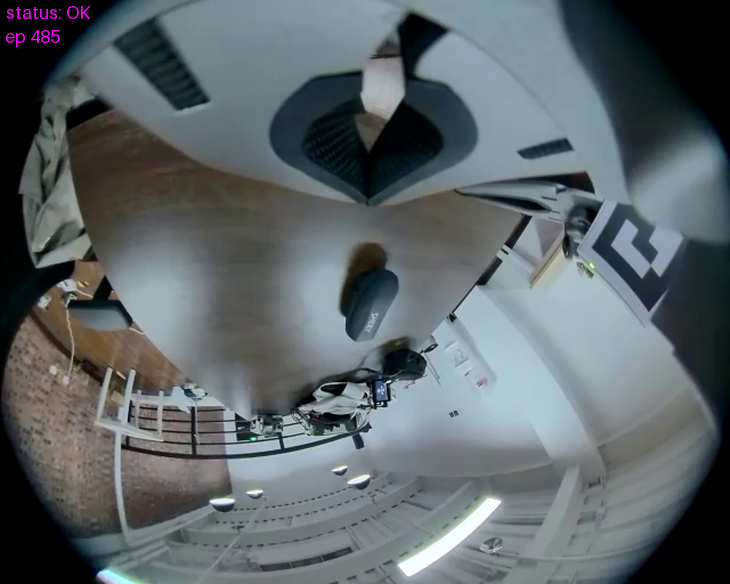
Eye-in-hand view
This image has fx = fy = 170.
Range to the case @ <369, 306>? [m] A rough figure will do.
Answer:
0.26 m.
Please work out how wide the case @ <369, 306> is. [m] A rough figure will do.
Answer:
0.06 m.
